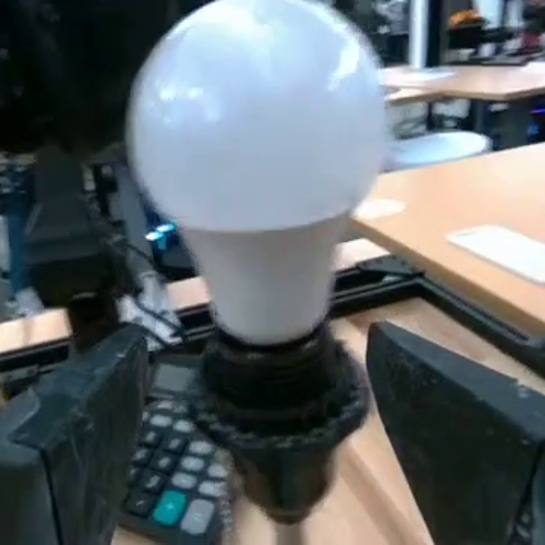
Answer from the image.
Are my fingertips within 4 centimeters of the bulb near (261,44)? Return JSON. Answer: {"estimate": false}
